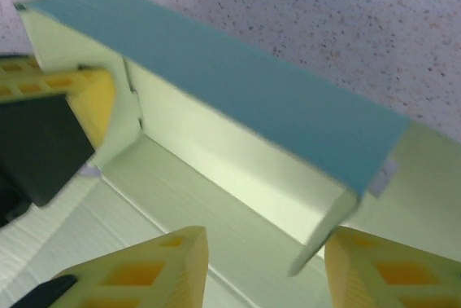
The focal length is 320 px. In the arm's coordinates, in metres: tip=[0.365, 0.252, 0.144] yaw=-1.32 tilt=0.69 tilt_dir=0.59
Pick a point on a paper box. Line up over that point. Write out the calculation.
Paper box: at (230, 141)
Spot straight below the gripper: (303, 217)
Gap right in the image ≈ -0.033 m
Gap up in the image ≈ 0.039 m
Image right, in the arm's axes = (cos(yaw), sin(yaw)) = (cos(-1.32), sin(-1.32)) = (0.248, -0.969)
Image up, in the arm's axes = (-sin(yaw), cos(yaw)) = (0.969, 0.248)
Move = gap right · image right + gap up · image up = -0.033 · (0.248, -0.969) + 0.039 · (0.969, 0.248) = (0.030, 0.042) m
Goal = tip + move = (0.365, 0.252) + (0.030, 0.042) = (0.395, 0.294) m
Distance to move = √(0.030² + 0.042²) = 0.052 m
Already lined up (within 0.02 m)? 0.052 ≥ 0.02, so no
